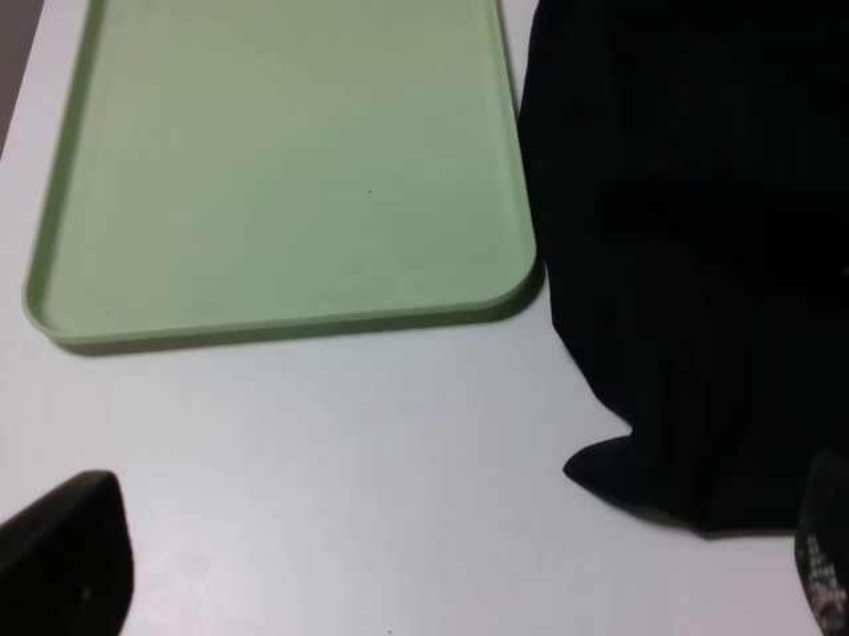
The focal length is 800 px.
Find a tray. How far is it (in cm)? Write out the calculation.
Pixel: (275, 164)
Edge pixels: (53, 172), (522, 172)
Apparent span = 522 - 53 = 469 px
True span ≈ 26.5 cm
Depth = focal length * true span / apparent span = 800 * 26.5 / 469 = 45.2 cm
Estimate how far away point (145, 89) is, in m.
0.500
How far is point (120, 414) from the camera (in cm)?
38.8
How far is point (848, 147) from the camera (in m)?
0.435
